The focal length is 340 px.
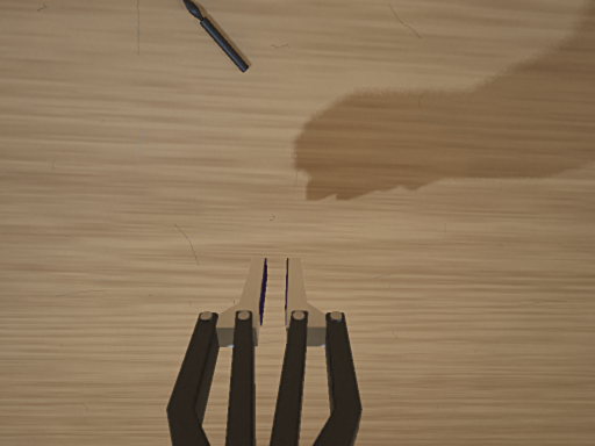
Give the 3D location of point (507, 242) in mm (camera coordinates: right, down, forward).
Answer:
(154, 14, 246)

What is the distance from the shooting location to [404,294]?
0.273 meters

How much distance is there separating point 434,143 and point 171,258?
195 millimetres

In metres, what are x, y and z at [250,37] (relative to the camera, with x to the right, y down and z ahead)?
(-0.024, -0.094, 0.169)

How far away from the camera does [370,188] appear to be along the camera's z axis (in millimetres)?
219

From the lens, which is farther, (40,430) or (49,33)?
(40,430)

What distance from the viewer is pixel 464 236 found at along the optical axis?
0.242 m

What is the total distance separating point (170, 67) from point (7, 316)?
25.3cm

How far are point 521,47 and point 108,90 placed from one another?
0.721 feet

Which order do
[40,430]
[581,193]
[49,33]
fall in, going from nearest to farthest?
[49,33]
[581,193]
[40,430]

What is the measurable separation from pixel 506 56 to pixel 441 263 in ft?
0.467

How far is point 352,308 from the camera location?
0.281m

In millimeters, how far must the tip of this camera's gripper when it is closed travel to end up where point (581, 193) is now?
212

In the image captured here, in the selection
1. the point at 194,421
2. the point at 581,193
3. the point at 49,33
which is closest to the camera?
the point at 194,421

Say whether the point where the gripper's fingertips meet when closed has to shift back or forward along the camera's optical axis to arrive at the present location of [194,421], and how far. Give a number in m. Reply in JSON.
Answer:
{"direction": "back", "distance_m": 0.074}

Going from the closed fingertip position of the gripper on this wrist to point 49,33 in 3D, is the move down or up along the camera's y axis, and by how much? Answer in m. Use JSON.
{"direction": "up", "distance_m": 0.117}

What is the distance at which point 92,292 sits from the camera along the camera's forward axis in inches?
10.32

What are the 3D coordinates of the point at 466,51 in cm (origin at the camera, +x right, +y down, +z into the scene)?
(8.8, -9.0, 17.5)

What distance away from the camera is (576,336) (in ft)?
1.016

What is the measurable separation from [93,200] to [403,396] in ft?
1.139

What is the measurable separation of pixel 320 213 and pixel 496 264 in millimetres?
146

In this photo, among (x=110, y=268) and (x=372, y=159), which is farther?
(x=110, y=268)

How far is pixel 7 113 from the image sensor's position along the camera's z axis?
0.611 ft

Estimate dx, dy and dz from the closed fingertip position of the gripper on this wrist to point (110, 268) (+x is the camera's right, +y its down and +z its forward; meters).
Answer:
(-0.128, 0.011, 0.075)

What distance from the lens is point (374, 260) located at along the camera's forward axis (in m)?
0.253

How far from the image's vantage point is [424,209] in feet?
0.750
